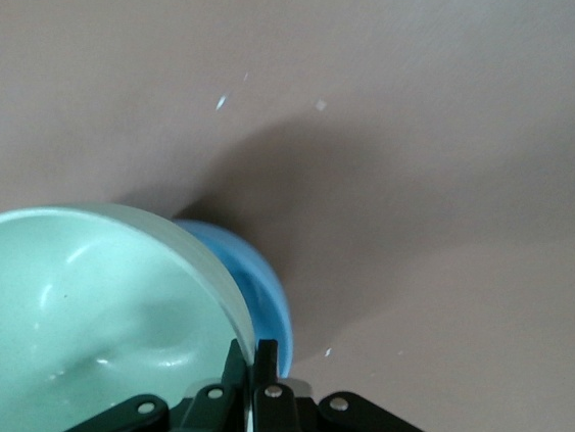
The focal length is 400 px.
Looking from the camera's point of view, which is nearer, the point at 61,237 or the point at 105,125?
the point at 61,237

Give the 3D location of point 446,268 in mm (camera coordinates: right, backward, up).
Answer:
(98, -244, -32)

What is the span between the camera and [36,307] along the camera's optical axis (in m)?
0.172

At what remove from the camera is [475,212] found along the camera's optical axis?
0.231m

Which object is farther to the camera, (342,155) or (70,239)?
(342,155)

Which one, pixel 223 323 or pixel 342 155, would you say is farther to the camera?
pixel 342 155

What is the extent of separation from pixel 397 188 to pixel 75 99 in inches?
8.32

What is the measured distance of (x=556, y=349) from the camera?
0.249 meters

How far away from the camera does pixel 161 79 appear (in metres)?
0.237

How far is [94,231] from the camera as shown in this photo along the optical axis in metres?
0.173

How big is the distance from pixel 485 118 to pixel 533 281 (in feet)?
0.338

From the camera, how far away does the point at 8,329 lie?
0.164 meters

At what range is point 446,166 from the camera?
0.739ft

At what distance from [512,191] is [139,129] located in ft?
0.743

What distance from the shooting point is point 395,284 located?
9.98 inches

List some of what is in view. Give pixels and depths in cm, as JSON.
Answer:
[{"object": "blue bowl", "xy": [257, 277], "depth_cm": 22.8}, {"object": "green bowl", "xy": [84, 318], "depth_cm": 18.5}]

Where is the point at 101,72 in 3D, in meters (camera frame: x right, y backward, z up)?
(-0.116, -0.242, 0.090)

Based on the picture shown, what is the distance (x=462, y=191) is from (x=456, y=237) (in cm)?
2.8
